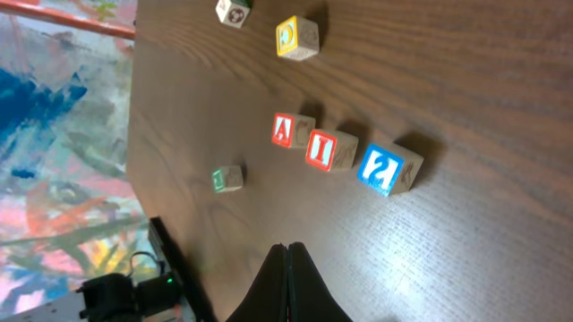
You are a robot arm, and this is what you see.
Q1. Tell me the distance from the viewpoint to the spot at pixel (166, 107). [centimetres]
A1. 63.1 cm.

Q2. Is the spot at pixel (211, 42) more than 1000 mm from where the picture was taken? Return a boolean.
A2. False

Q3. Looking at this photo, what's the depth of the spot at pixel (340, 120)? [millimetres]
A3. 269 mm.

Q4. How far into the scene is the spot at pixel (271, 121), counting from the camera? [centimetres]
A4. 34.7 cm.

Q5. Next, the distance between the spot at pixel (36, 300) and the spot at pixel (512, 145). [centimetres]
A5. 174.2 cm.

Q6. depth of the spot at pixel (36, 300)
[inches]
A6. 49.4 in.

